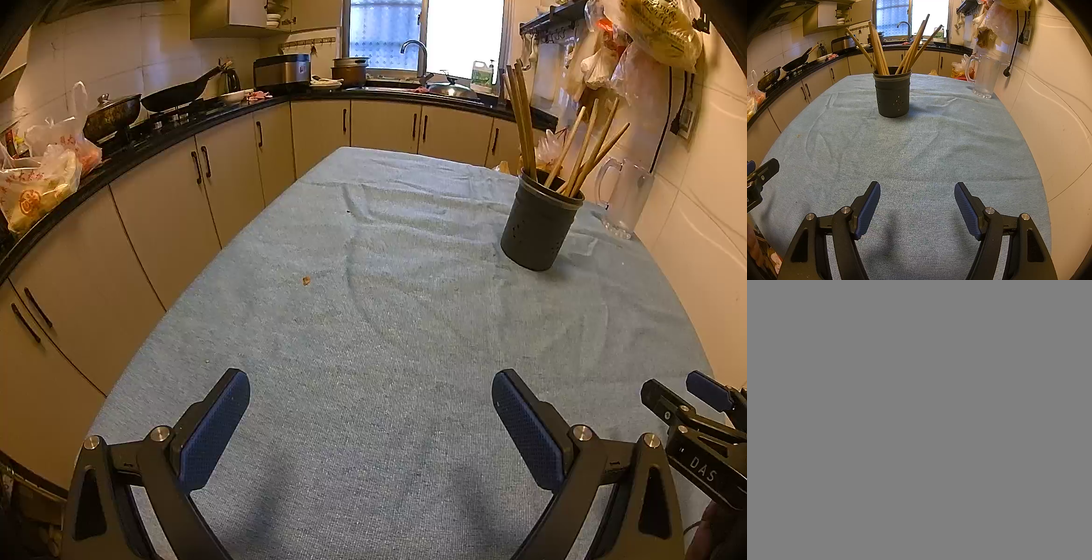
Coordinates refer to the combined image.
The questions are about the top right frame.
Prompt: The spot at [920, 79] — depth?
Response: Maybe 46.7 cm.

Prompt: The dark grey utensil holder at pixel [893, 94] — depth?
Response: Maybe 24.5 cm.

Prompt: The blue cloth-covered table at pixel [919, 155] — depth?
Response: Maybe 21.8 cm.

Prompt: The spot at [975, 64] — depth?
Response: Maybe 94.7 cm.

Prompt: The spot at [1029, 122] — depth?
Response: Maybe 36.2 cm.

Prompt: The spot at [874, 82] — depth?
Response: Maybe 43.7 cm.

